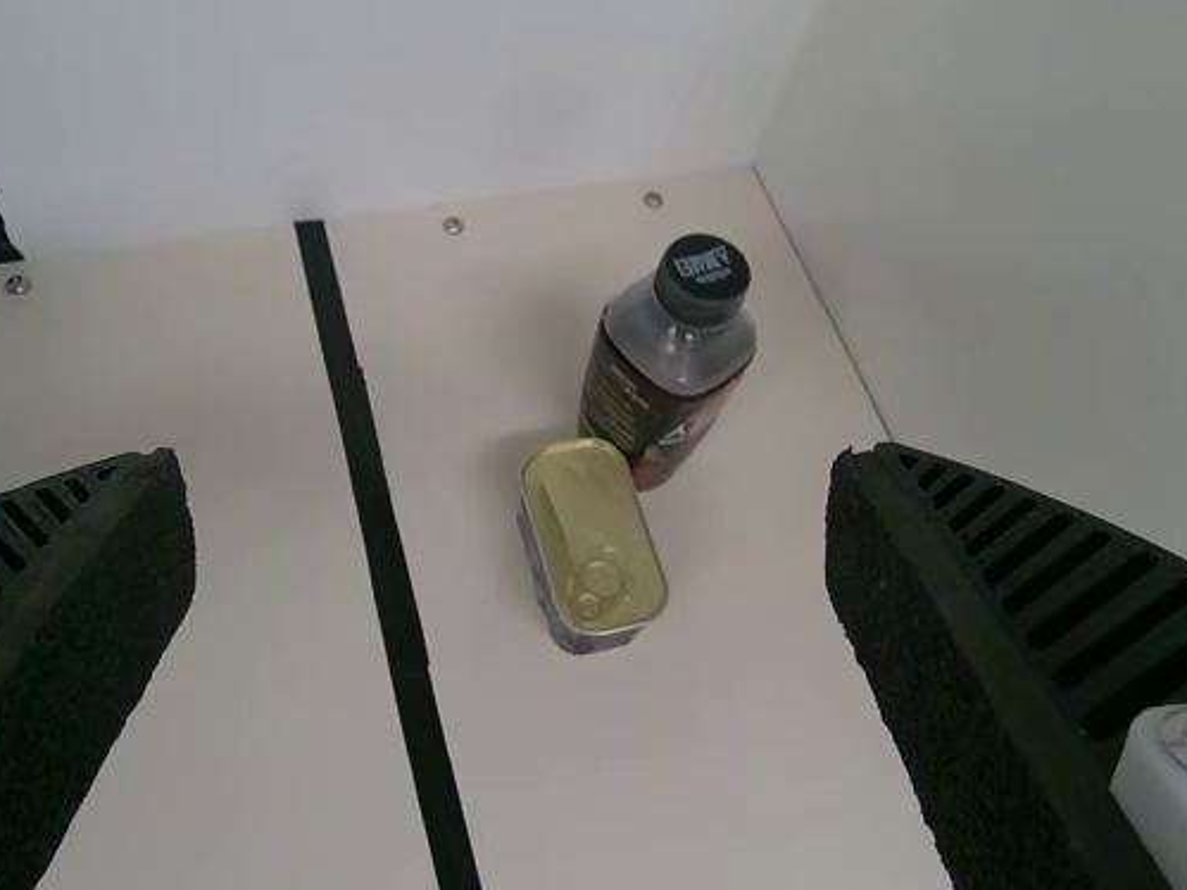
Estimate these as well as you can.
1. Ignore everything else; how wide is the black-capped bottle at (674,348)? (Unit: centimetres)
6.9 centimetres
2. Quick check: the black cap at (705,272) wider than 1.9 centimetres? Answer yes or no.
Yes
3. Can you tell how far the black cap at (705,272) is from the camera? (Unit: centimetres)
40.3 centimetres, roughly.
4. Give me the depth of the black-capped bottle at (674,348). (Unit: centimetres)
Depth: 42.1 centimetres.
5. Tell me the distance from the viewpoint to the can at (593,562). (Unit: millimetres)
I'd say 455 millimetres.
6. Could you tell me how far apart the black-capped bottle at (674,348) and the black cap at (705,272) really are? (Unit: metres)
Approximately 0.038 metres.
